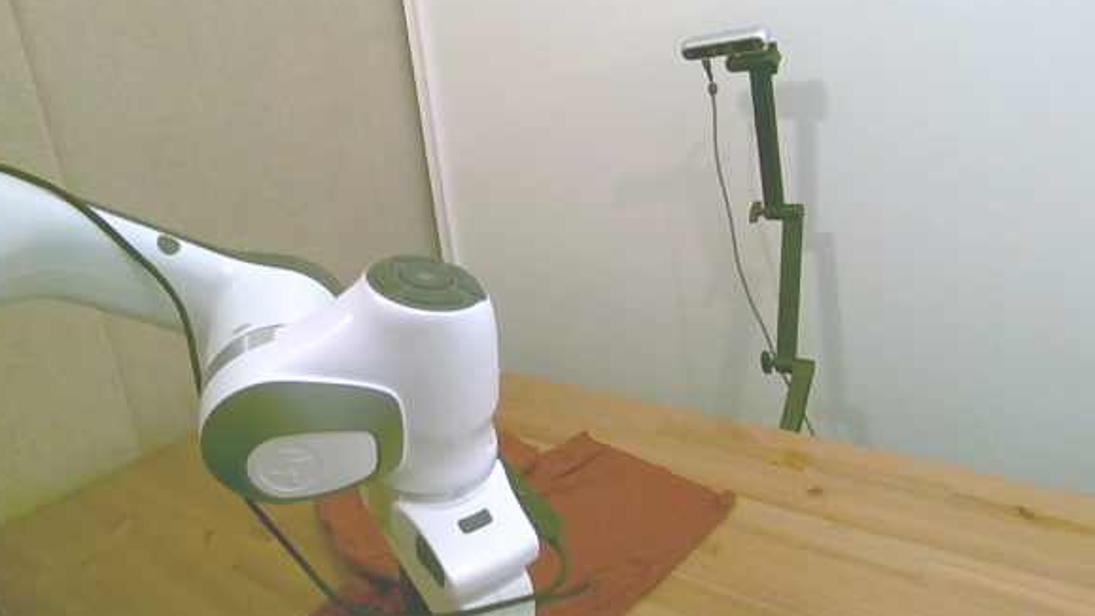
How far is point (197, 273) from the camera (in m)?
0.472
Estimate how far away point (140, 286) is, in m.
0.458
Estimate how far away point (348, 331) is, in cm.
40.7
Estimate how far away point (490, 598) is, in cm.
44.6
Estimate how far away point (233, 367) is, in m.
0.408
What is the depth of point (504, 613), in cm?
44.6
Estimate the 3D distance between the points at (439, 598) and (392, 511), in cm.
7.9
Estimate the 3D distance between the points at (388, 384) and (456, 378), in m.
0.038
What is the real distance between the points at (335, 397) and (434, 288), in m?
0.079
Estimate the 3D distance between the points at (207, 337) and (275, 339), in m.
0.088
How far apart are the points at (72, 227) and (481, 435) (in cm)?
26.5
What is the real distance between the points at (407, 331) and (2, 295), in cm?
21.7
